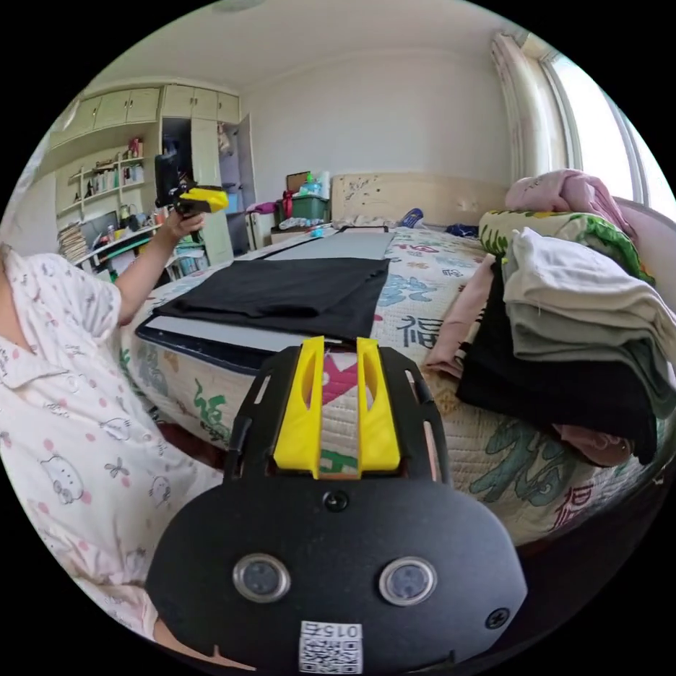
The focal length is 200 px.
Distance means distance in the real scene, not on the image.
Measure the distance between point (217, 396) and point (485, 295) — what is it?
47.1cm

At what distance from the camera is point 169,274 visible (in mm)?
1695

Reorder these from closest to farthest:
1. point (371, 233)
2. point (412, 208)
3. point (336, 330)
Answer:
point (336, 330) < point (371, 233) < point (412, 208)

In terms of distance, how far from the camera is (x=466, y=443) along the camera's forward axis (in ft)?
0.554

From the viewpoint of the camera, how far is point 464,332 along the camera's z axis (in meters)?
0.228

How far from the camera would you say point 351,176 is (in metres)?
1.913

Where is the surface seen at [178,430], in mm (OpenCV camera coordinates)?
(-529, 298, 513)

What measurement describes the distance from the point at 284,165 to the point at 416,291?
2.824 metres

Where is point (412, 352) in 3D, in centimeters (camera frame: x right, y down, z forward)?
(9.7, 1.8, 25.7)

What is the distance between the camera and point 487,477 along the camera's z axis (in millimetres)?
154

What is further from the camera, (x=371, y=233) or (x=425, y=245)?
(x=371, y=233)

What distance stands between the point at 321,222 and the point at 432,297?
2.085m

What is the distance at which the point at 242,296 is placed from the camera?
15.94 inches

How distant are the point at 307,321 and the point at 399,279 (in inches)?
11.50

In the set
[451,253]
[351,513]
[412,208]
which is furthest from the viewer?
[412,208]

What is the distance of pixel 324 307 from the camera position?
32.2 cm

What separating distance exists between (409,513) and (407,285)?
1.519ft

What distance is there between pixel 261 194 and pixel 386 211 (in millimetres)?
1732

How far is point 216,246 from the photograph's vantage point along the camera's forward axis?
2.338 meters

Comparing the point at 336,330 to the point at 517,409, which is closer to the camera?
the point at 517,409

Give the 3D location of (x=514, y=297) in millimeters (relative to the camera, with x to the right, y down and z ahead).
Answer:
(190, -46, 169)

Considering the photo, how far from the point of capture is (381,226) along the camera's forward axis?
68.35 inches

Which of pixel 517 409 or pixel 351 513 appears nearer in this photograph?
pixel 351 513
